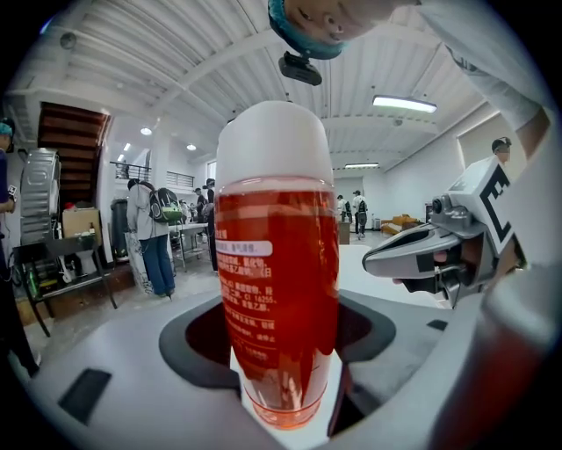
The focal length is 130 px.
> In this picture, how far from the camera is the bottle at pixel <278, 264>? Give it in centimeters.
Approximately 5.3 cm
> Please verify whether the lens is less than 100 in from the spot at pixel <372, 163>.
No
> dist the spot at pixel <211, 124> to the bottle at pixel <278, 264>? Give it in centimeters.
Approximately 335.2 cm
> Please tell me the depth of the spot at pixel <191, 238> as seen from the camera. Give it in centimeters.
Approximately 248.8 cm
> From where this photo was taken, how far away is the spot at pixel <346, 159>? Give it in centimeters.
Approximately 408.3 cm
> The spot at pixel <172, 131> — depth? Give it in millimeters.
Approximately 1830 mm
